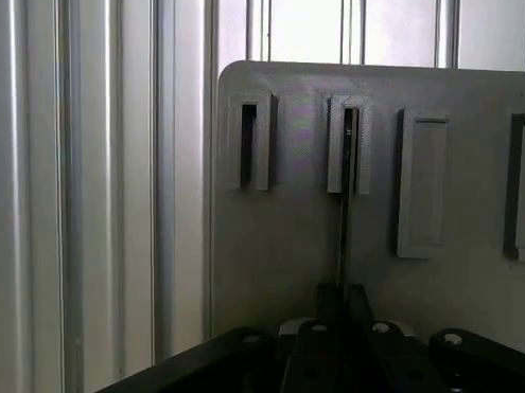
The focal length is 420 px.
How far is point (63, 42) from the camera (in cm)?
17.7
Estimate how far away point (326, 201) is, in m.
0.170
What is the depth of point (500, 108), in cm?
16.8
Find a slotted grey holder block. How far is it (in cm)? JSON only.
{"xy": [350, 144], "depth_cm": 15.4}
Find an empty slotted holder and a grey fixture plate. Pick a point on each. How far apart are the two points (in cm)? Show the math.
Empty slotted holder: at (250, 144), depth ≈ 15.4 cm
Grey fixture plate: at (468, 292), depth ≈ 17.2 cm
Gap in the image plane ≈ 10.6 cm
Depth gap = 17.2 - 15.4 = 1.8 cm
Total distance = √(gap in the image plane² + depth gap²) = √(10.6² + 1.8²) = 10.8 cm
